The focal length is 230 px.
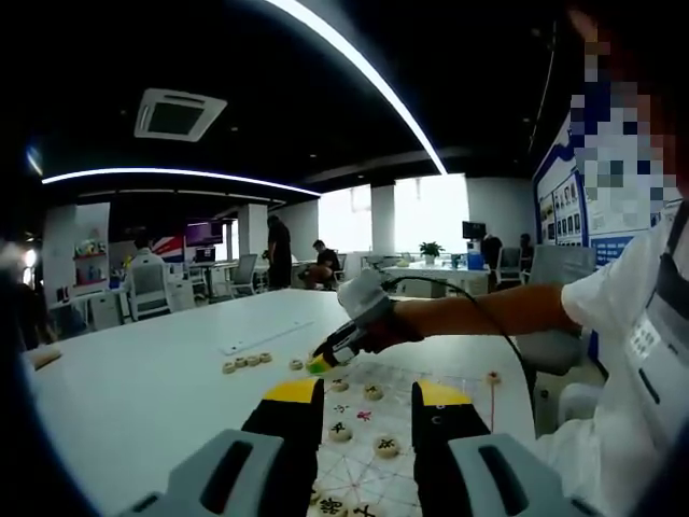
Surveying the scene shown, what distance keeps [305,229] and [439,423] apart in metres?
6.376

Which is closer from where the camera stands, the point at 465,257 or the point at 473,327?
the point at 473,327

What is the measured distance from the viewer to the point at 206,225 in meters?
2.559

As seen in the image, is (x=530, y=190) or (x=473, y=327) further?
(x=530, y=190)

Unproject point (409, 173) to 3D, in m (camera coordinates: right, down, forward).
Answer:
(1.060, -2.337, 4.609)

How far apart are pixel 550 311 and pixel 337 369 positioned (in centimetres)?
39.1

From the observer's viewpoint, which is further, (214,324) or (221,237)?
(221,237)

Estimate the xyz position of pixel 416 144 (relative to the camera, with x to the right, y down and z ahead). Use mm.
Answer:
(971, -2407, 3493)

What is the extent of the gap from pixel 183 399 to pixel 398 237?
16.096 ft

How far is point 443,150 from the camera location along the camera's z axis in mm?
3377

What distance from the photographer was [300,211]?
20.109 ft

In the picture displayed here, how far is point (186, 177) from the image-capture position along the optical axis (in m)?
3.329

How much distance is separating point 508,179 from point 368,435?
5113mm

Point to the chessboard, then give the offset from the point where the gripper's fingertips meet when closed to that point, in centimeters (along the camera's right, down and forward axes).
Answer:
(361,465), offset (0.2, 14.3, 5.3)

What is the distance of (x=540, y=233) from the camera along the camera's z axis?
10.498 ft

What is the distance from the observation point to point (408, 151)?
3.760 meters

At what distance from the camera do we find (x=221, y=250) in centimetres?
586.7

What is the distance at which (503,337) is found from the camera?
47.2 cm
